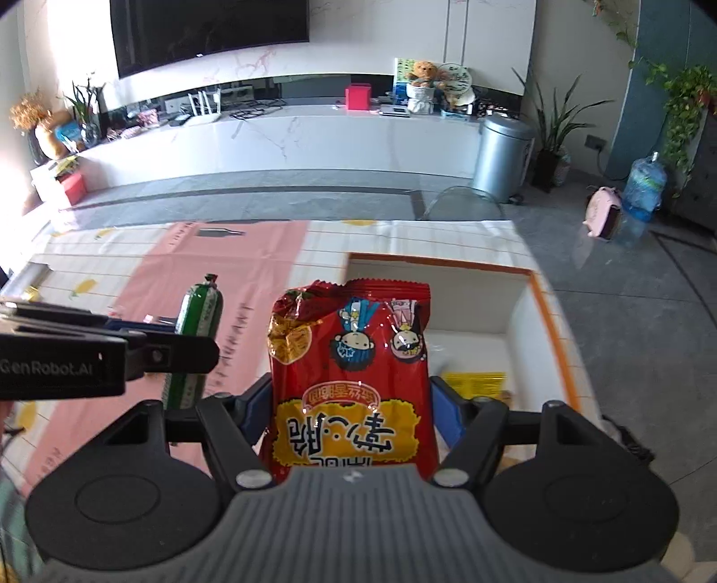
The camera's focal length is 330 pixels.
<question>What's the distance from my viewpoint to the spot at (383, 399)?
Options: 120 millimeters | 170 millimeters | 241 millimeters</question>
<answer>120 millimeters</answer>
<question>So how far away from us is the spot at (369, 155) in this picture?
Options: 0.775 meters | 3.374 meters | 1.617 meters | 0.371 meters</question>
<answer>1.617 meters</answer>
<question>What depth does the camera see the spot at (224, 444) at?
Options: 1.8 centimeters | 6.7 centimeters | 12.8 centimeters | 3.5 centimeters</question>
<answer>6.7 centimeters</answer>
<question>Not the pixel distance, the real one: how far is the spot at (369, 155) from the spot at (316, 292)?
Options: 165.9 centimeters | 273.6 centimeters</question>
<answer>165.9 centimeters</answer>
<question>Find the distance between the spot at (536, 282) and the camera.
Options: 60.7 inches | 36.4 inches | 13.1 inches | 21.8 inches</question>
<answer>13.1 inches</answer>
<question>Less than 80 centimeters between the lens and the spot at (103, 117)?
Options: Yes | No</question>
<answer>No</answer>
